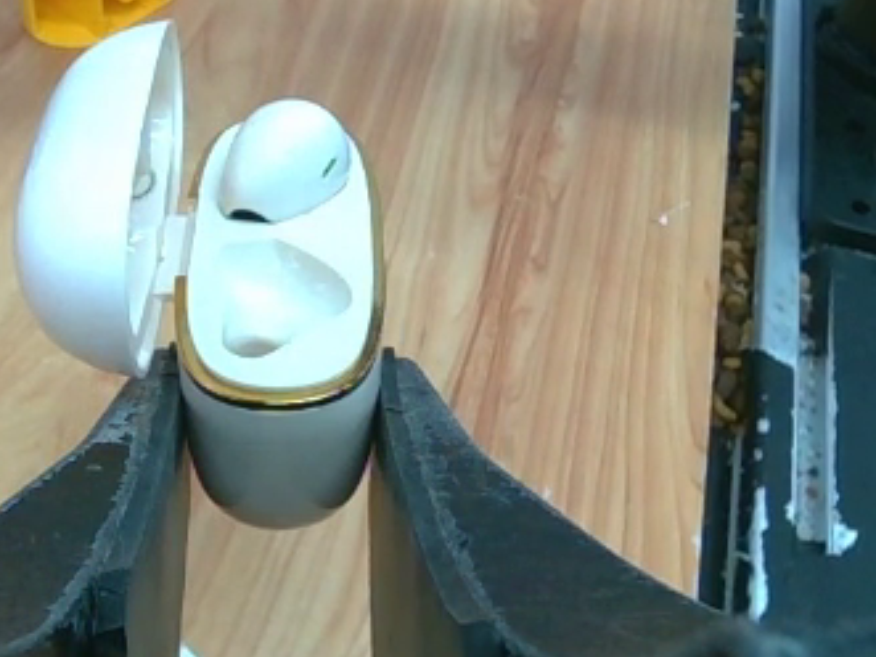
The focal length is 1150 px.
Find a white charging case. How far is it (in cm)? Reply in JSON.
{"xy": [273, 287], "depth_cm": 12.6}
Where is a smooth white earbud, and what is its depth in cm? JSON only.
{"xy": [289, 160], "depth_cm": 13.5}
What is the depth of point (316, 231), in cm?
13.1
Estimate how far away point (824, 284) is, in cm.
34.9
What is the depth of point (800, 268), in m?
0.36
